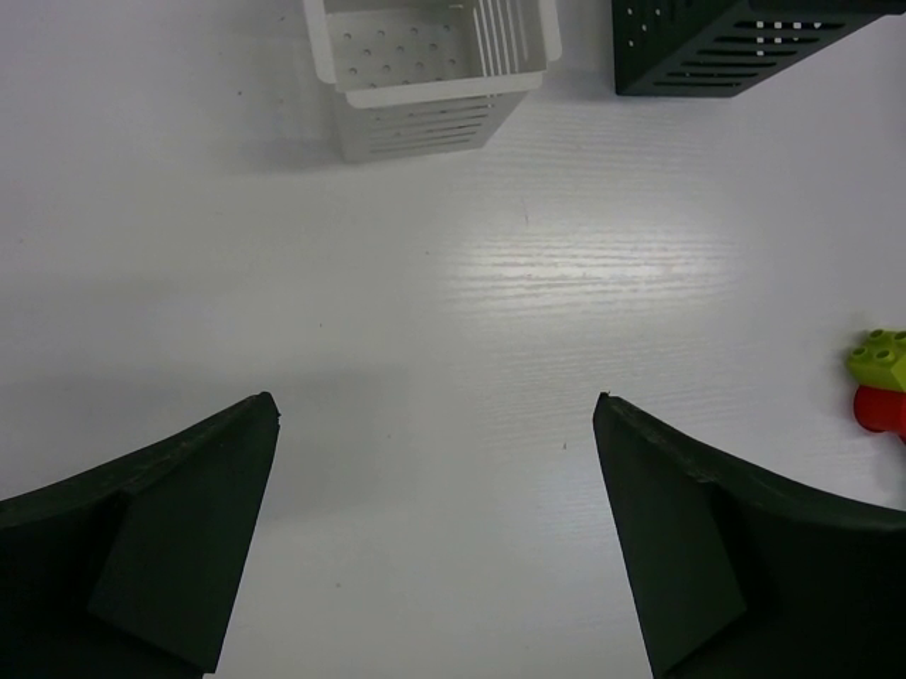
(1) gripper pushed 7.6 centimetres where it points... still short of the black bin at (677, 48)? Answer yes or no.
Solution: yes
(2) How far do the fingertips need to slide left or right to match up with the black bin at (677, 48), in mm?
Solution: It comes to 106 millimetres right.
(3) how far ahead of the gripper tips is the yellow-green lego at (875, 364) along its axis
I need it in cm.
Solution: Something like 12 centimetres.
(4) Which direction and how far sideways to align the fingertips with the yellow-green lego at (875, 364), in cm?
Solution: Approximately 26 centimetres right.
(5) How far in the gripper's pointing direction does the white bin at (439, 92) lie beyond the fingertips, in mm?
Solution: 102 millimetres.
